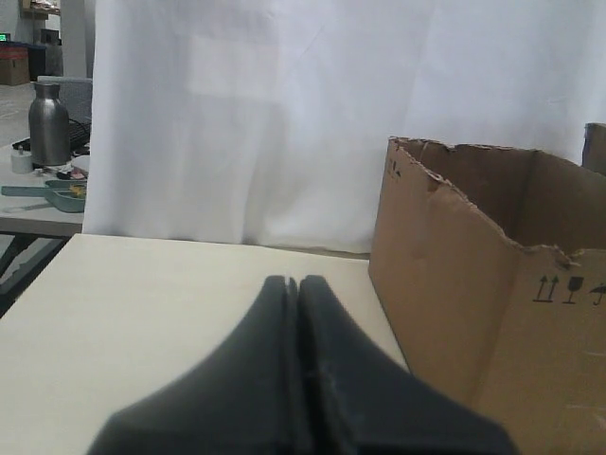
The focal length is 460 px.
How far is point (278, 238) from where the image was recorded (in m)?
0.675

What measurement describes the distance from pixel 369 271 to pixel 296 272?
0.323 feet

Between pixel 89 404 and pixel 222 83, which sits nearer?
pixel 89 404

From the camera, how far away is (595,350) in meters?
0.319

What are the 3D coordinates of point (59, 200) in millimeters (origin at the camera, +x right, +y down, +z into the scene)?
(-394, -10, 765)

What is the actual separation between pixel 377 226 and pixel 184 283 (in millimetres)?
249

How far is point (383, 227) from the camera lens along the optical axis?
0.563 meters

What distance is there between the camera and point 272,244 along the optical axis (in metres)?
0.680

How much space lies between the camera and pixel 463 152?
584mm

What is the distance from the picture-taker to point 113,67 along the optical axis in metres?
0.565

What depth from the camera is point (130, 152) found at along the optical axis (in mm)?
609

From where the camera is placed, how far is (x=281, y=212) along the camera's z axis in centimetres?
66.0

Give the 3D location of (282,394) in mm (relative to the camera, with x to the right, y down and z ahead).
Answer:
(-3, 26, 64)

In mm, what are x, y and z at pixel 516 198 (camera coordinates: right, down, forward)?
(281, -10, 613)

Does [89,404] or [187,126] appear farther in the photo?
[187,126]

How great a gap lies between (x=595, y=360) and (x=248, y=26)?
47.3cm

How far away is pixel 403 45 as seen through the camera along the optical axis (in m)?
0.578

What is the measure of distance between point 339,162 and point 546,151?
0.286 metres

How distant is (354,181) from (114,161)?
0.321 metres

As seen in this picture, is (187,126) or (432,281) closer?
(432,281)

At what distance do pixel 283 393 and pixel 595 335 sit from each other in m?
0.324
